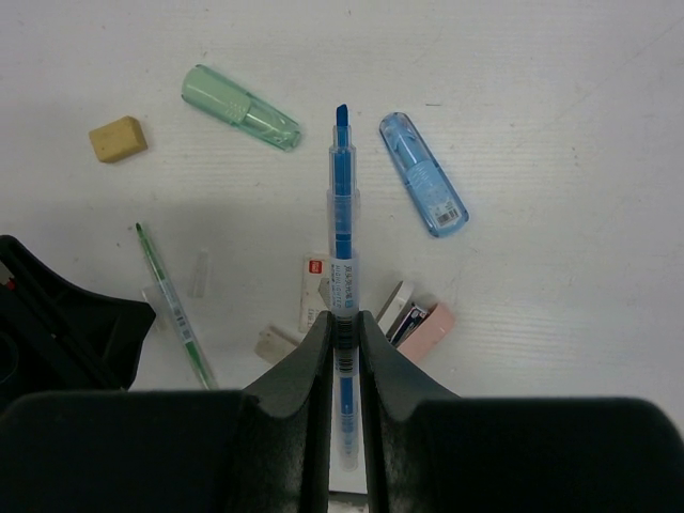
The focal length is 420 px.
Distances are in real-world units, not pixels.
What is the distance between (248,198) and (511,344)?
20.5 centimetres

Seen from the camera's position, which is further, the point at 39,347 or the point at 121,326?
the point at 121,326

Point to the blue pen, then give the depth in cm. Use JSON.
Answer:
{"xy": [342, 214], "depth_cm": 12.5}

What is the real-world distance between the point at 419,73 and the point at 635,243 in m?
0.18

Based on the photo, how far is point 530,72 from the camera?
26.4 centimetres

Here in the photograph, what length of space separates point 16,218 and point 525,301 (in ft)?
1.23

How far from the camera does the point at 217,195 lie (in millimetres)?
294

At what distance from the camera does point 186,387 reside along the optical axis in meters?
0.31

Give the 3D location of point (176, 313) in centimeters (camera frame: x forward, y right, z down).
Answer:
(30.4, -12.6, 3.7)

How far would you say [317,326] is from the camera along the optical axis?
128 mm

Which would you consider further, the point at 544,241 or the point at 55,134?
the point at 55,134

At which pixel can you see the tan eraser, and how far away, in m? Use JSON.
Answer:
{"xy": [115, 138], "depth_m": 0.287}

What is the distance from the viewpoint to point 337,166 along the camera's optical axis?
0.12m

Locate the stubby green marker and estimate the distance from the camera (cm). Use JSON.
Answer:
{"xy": [238, 107], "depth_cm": 27.4}

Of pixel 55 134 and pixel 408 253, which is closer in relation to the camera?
pixel 408 253

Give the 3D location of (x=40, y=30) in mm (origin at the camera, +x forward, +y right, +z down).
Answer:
(298, -222, -167)

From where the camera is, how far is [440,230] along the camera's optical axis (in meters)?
0.27

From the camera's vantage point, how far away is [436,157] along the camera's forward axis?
27.5 centimetres

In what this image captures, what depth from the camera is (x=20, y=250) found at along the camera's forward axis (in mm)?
185

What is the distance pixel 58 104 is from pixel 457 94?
283mm
